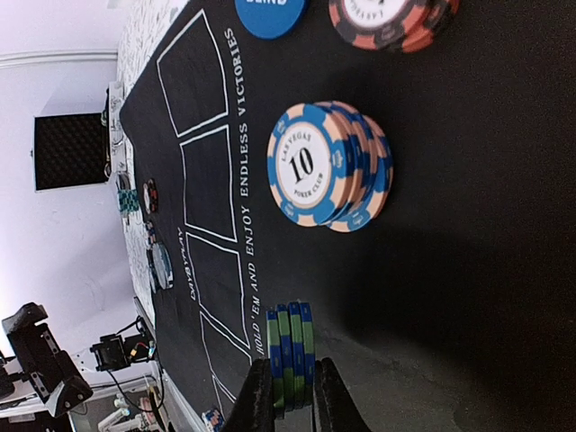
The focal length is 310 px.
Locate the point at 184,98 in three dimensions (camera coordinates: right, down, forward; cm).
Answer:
(-7.8, -8.7, 21.0)

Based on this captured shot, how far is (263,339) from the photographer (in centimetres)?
17.5

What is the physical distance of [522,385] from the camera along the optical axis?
6.0cm

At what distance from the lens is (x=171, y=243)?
0.320 meters

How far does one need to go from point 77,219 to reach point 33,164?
204 millimetres

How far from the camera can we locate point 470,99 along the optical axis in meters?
0.067

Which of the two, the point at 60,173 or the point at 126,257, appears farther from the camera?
the point at 126,257

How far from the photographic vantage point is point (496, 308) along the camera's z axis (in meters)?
0.068

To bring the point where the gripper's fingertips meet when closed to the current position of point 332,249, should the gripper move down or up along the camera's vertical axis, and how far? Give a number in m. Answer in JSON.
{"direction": "up", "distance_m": 0.039}

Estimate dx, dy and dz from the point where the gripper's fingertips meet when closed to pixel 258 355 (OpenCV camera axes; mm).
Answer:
(-21, 40, 92)

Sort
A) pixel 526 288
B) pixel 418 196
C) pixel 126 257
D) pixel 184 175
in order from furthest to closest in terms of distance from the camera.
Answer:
pixel 126 257 > pixel 184 175 > pixel 418 196 > pixel 526 288

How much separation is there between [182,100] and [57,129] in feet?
2.235

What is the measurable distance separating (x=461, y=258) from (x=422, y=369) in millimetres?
43

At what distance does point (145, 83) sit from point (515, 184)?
325mm

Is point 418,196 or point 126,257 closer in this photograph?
point 418,196

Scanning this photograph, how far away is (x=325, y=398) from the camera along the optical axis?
0.068m

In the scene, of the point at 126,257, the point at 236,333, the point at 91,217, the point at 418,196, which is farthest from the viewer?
the point at 126,257

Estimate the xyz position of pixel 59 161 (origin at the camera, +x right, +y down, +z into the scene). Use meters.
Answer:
(-0.597, -0.138, 0.636)

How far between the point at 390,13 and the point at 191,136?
183 millimetres

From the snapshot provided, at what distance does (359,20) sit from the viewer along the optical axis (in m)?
0.080

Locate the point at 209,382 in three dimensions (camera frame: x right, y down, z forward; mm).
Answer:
(-90, 188, 301)

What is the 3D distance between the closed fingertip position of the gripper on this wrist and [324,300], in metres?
0.039

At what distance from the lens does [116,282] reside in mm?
807

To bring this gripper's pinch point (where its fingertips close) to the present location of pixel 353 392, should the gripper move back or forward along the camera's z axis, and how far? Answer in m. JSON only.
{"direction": "forward", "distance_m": 0.025}

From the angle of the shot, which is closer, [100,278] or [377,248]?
[377,248]

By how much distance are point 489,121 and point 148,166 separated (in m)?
0.382

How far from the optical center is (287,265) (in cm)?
14.5
